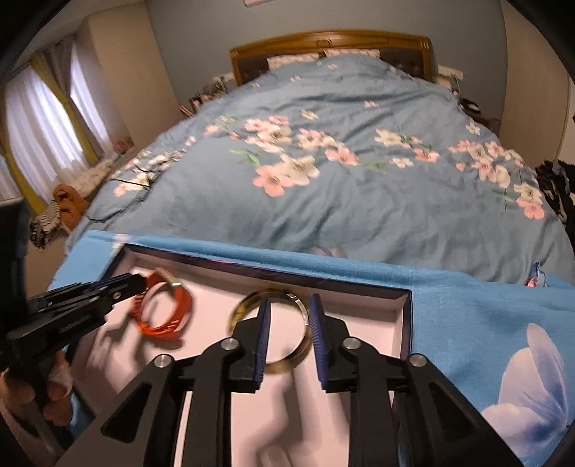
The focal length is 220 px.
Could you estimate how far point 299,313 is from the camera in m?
0.160

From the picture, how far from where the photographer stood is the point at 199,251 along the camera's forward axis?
20.0cm

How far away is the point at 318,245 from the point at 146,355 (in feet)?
0.897

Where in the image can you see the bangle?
[277, 292]

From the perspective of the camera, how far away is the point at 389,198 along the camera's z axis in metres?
0.333

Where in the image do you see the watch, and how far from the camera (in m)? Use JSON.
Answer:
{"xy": [169, 320], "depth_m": 0.154}

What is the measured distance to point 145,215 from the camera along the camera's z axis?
0.393m

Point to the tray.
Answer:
(353, 335)

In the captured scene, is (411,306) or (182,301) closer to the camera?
(411,306)

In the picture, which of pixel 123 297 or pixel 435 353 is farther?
pixel 123 297

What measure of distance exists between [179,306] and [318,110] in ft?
2.528

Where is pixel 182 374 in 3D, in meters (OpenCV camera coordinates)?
(-0.039, 0.046, 0.064)

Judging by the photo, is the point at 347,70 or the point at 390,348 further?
the point at 347,70

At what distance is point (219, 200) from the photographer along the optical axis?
0.382m

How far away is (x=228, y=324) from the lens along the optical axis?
15.9 centimetres

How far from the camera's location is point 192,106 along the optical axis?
1780 mm

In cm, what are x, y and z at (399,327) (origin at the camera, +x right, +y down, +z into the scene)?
(7.5, 5.3, 13.0)

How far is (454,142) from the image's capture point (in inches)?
18.33

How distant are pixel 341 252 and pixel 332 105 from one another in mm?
689

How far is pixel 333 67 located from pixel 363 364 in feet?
5.198
